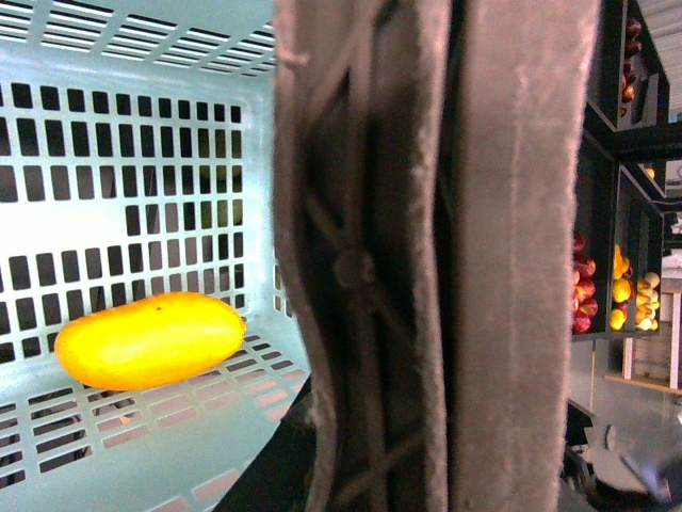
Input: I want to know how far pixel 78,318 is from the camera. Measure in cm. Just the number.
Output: 14.7
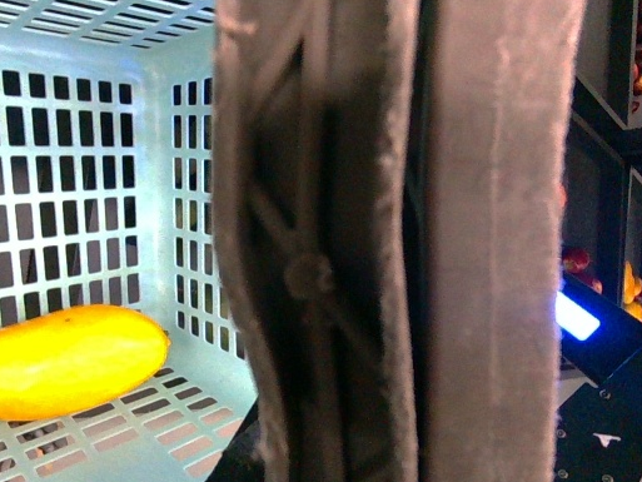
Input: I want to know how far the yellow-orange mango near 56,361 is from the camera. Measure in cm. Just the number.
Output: 26.2
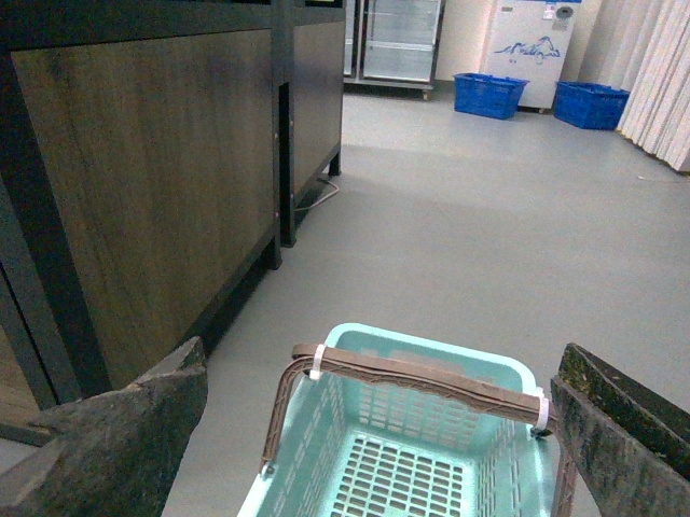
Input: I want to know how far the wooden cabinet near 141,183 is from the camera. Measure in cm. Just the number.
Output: 51.5
